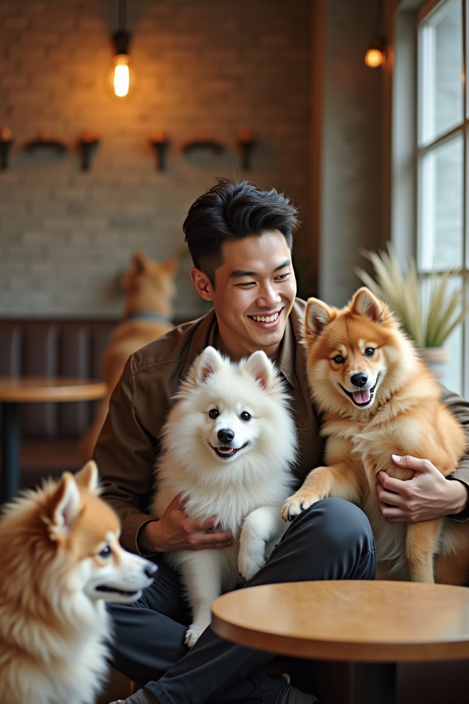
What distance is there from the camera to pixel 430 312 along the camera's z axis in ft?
9.82

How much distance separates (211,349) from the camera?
5.93 feet

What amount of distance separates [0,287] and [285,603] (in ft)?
15.2

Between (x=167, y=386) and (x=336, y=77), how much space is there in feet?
10.2

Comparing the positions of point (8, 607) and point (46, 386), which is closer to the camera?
point (8, 607)

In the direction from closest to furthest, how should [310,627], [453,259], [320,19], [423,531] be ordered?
[310,627] → [423,531] → [453,259] → [320,19]

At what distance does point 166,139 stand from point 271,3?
4.18 ft

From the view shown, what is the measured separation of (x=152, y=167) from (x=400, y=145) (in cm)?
216

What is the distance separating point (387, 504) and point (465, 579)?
29 cm

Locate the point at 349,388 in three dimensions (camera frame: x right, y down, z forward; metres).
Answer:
(0.28, 0.09, 1.74)

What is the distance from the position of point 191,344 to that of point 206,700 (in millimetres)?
965

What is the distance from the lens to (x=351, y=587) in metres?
1.38

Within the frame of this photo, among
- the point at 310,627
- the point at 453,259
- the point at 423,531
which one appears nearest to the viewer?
the point at 310,627

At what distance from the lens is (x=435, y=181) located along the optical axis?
12.2ft

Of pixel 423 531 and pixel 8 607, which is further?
pixel 423 531

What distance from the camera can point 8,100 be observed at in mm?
5352

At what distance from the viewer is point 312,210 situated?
5324 millimetres

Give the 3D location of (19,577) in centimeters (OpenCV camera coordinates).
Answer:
(-38, 40, 130)

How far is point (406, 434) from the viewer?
68.3 inches

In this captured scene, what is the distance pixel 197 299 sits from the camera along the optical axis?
546cm

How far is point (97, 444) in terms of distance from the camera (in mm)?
2061

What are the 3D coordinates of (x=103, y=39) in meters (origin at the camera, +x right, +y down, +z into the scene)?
(-0.96, -2.30, 5.32)

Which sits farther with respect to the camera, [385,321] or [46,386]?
[46,386]
